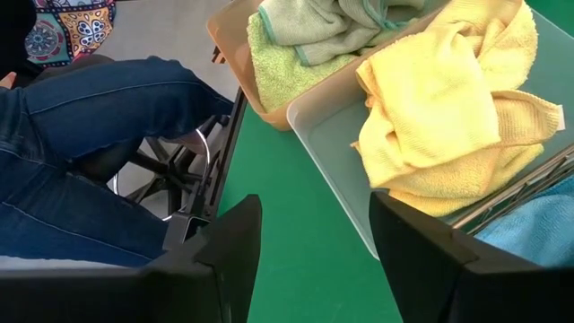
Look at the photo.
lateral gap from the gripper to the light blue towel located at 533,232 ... Right 156 mm.
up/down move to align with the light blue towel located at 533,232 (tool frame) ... Down 57 mm.
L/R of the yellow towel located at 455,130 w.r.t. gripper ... Right.
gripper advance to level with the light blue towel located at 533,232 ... 69 mm.
